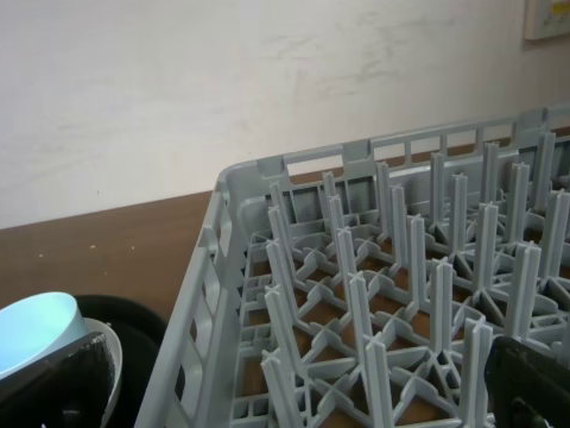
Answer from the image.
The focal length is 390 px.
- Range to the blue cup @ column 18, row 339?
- 0.286 meters
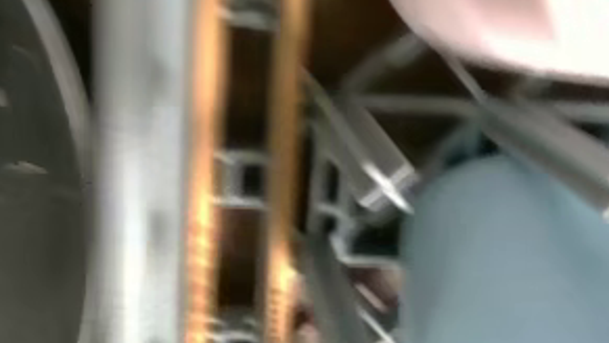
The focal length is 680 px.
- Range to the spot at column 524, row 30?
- 0.138 meters
